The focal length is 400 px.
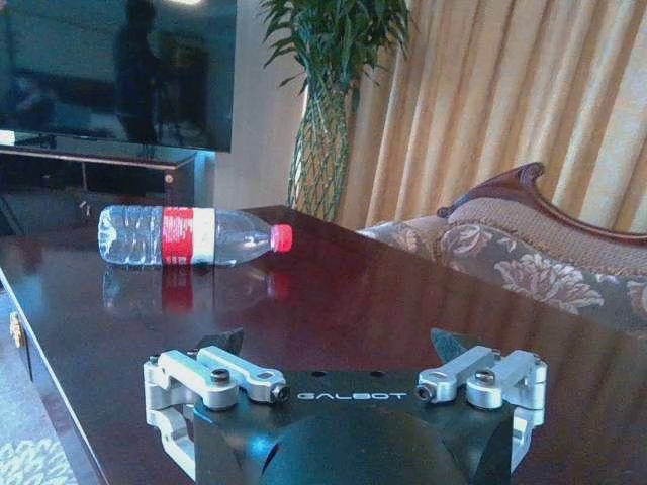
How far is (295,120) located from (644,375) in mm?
2788

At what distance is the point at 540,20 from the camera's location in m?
1.840

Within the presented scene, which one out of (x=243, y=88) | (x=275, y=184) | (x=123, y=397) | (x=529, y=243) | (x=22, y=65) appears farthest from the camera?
(x=275, y=184)

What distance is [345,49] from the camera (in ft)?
5.661

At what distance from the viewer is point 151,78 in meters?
2.043

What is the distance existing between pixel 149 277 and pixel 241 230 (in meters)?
0.109

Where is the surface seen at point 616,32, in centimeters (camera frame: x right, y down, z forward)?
(125.7, -89.8, 165.6)

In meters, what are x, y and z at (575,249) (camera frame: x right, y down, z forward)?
(0.898, 0.014, 1.368)

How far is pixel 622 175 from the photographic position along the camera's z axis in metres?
1.712

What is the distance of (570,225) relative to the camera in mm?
1429

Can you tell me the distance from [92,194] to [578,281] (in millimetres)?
2208

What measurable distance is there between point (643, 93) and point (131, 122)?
2.387 m

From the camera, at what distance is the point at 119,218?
406 mm

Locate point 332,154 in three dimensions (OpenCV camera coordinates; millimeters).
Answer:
(70, -485, 2103)

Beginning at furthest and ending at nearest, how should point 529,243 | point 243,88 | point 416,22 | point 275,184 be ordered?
point 275,184 → point 243,88 → point 416,22 → point 529,243

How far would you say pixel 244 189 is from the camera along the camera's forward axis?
9.223 ft

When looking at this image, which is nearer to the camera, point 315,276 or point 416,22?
point 315,276

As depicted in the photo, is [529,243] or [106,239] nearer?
[106,239]

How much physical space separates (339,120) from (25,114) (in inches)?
60.74

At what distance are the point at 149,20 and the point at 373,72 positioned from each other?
50.66 inches

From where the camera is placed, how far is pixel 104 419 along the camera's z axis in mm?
232

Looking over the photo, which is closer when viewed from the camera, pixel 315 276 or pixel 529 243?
pixel 315 276

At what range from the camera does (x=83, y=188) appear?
2059mm
